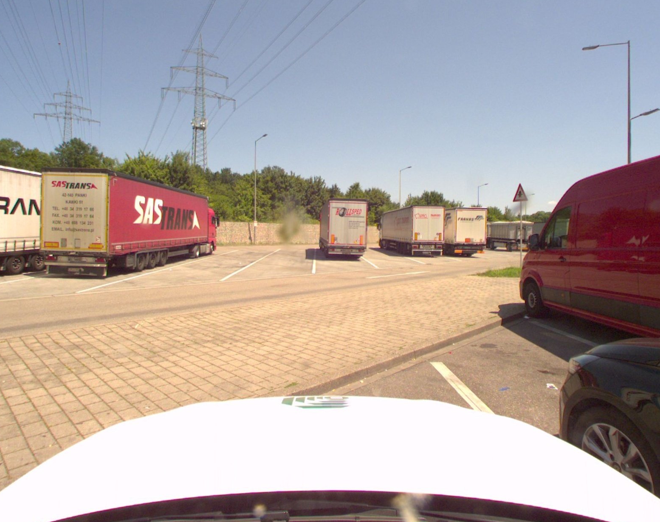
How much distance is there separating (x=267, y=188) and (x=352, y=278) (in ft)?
136

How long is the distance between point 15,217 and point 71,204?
9.06 feet

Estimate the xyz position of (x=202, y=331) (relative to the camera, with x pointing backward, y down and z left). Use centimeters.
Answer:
(-625, 106, 196)

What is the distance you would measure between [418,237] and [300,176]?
32.2 meters

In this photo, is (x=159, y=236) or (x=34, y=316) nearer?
(x=34, y=316)

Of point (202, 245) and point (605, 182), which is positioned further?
point (202, 245)

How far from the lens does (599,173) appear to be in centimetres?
630

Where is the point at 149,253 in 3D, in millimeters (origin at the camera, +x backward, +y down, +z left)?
(-18497, -372, 8313)

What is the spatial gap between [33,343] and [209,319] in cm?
258

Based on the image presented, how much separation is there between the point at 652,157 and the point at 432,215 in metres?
27.3

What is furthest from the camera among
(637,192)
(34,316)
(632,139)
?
(632,139)

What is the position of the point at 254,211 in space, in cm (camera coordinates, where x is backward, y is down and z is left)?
(-5172, -618, 969)

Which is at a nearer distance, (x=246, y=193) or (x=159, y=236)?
(x=159, y=236)

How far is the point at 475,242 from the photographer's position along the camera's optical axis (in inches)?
1315

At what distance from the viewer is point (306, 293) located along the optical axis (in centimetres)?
1142

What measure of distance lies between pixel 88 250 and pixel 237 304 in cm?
860

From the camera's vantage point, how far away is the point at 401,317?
7.61m

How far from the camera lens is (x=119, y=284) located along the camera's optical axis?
1401 centimetres

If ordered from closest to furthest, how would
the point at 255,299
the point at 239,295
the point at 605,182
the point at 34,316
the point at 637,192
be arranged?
1. the point at 637,192
2. the point at 605,182
3. the point at 34,316
4. the point at 255,299
5. the point at 239,295

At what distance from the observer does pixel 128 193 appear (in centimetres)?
1614

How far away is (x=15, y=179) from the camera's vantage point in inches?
590

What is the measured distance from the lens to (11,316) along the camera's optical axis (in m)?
8.01

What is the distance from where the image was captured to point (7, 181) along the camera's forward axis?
47.9ft
